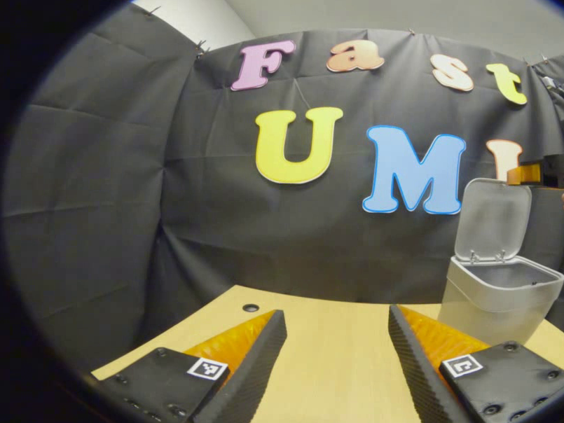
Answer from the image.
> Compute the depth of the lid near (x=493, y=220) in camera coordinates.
roughly 33.8 centimetres
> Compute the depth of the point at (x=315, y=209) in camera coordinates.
roughly 75.6 centimetres
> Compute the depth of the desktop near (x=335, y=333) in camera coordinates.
roughly 53.5 centimetres
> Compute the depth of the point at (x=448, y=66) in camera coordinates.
roughly 54.5 centimetres
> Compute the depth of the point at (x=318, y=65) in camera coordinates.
roughly 73.3 centimetres
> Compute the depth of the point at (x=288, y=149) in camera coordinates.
roughly 77.9 centimetres
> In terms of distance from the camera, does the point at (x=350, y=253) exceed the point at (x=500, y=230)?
yes
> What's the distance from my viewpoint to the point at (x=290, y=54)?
roughly 77.0 centimetres
